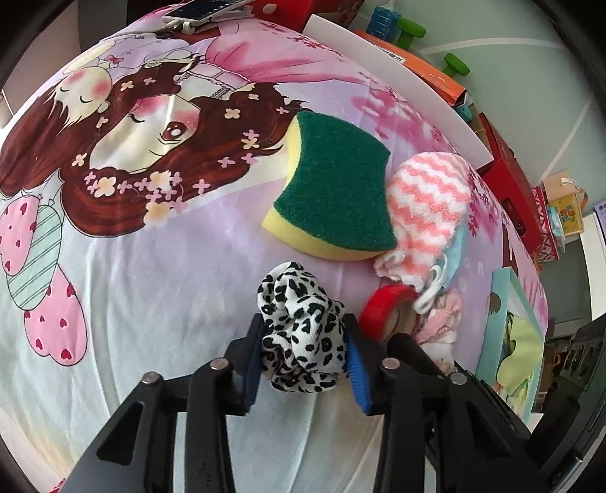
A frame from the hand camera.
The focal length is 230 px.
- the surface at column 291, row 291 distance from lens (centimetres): 10.2
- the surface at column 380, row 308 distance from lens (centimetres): 13.1
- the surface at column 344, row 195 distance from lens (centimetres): 12.6
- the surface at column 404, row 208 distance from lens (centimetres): 15.0
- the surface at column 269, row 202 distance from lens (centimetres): 14.2
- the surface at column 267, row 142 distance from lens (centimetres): 15.3
